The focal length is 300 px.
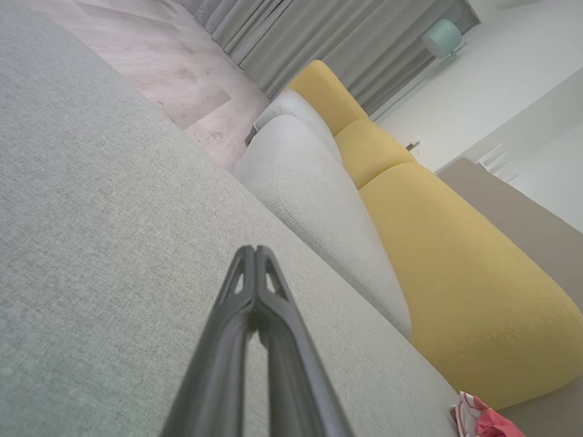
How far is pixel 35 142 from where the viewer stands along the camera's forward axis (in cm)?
17.0

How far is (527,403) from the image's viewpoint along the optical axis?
842 mm

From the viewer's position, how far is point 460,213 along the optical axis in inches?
43.92

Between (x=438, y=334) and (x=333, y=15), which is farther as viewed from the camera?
(x=333, y=15)

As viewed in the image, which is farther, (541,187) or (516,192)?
(541,187)

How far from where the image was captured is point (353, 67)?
3380 mm

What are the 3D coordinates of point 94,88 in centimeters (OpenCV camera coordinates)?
(-19.0, -12.7, 26.7)

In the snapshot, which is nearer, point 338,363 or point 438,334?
point 338,363

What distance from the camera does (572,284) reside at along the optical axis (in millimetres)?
991

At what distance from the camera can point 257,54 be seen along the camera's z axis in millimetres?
3285

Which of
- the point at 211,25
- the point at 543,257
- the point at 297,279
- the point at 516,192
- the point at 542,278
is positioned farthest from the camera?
the point at 211,25

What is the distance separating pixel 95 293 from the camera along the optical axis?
0.143 m

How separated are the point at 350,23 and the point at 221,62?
4.704ft

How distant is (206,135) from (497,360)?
4.386ft

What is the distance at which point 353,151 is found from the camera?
2168mm

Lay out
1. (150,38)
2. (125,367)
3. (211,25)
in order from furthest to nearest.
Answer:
(211,25)
(150,38)
(125,367)

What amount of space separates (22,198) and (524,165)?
2263 mm

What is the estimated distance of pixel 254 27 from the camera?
124.23 inches

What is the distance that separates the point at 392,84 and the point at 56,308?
152.98 inches

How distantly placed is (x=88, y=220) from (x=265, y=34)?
361.8cm

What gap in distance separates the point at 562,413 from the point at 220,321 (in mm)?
1116

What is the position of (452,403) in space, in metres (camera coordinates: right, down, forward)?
(0.271, 0.313, 0.514)

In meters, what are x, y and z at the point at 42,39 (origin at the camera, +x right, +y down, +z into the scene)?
(-0.240, -0.175, 0.256)
